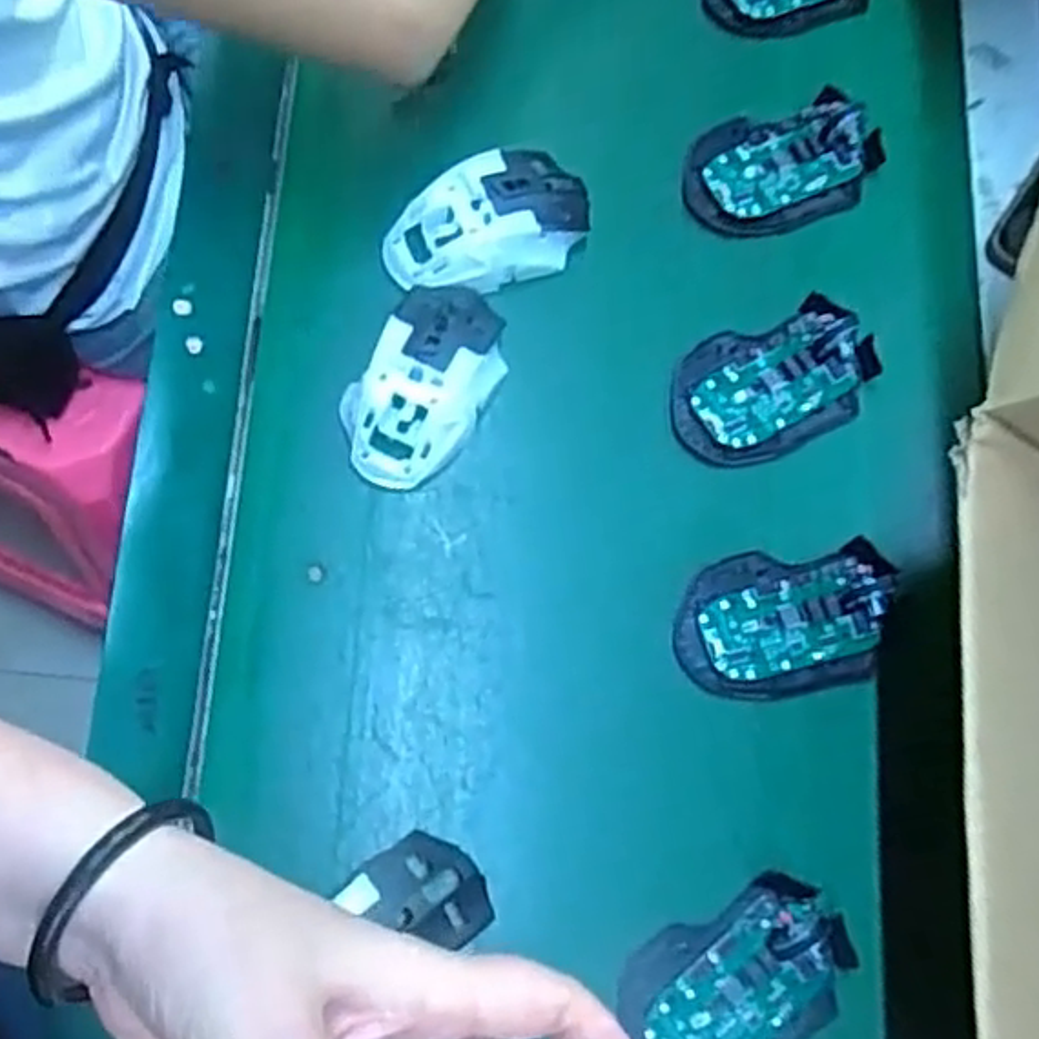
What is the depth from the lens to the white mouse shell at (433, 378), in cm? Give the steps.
Opposite edges: (474, 293), (367, 485)
Physical span across the view ~ 11.4 cm
Span in the image = sqrt((474 - 367)**2 + (485 - 293)**2) = 220 px
Focal length ~ 1080 px
Depth = focal length * physical span / span in the image = 1080 * 11.4 / 220 = 56.0 cm
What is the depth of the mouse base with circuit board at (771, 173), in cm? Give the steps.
Opposite edges: (682, 201), (881, 135)
Physical span across the view ~ 11.9 cm
Span in the image = sqrt((881 - 682)**2 + (201 - 135)**2) = 210 px
Depth = focal length * physical span / span in the image = 1080 * 11.9 / 210 = 61.2 cm
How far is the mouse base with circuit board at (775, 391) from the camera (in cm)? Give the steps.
Opposite edges: (672, 430), (875, 343)
Physical span across the view ~ 11.8 cm
Span in the image = sqrt((875 - 672)**2 + (430 - 343)**2) = 221 px
Depth = focal length * physical span / span in the image = 1080 * 11.8 / 221 = 57.7 cm
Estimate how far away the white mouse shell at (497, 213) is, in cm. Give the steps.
Opposite edges: (381, 258), (589, 197)
Physical span across the view ~ 11.8 cm
Span in the image = sqrt((589 - 381)**2 + (258 - 197)**2) = 217 px
Depth = focal length * physical span / span in the image = 1080 * 11.8 / 217 = 58.7 cm
